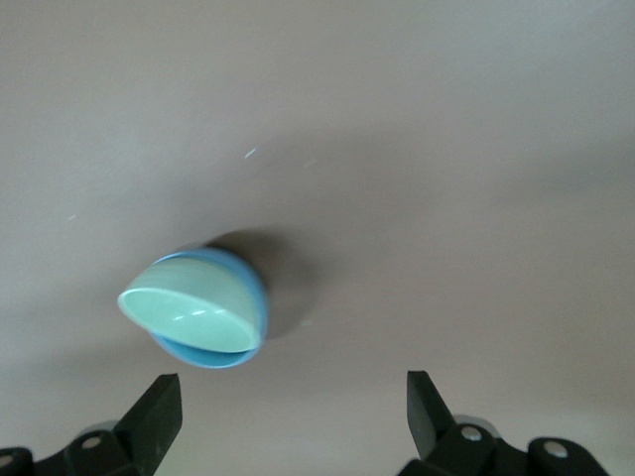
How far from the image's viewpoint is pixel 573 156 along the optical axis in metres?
0.312

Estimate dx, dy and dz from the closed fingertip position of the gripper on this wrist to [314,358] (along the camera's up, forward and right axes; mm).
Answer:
(-78, 279, 4)

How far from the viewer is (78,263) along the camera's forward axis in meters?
0.463

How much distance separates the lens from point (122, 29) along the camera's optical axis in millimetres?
350

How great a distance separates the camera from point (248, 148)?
1.204ft

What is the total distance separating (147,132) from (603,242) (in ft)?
1.432

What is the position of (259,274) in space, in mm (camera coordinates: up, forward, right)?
(-37, 415, -65)

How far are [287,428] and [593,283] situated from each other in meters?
0.385

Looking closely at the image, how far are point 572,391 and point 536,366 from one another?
0.047 meters

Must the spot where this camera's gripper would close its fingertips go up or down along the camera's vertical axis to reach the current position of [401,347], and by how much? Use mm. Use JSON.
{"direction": "down", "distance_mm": 57}

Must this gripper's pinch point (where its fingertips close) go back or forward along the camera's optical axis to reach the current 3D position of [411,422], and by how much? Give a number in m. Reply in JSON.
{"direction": "back", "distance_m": 0.020}

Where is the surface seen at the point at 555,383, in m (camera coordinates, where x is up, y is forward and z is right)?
(-0.147, 0.390, 0.241)

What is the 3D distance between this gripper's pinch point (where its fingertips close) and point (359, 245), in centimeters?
22.9

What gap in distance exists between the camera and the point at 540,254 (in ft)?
1.135

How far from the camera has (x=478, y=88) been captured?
0.309m

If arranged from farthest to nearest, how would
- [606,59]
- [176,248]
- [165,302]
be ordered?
[176,248], [165,302], [606,59]

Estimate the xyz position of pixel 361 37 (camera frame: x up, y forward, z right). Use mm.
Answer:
(166, 313, 34)

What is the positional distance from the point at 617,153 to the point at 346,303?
0.890 ft

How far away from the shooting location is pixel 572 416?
15.71 inches

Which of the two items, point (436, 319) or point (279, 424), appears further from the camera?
point (279, 424)

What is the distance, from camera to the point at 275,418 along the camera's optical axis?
0.490 meters

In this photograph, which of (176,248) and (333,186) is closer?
(333,186)

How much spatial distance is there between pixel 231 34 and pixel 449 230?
26.2 cm

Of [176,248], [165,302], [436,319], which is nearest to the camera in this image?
[165,302]

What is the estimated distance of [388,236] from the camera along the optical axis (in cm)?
37.0

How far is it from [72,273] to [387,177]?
40.0cm

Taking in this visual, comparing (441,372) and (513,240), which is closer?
(513,240)
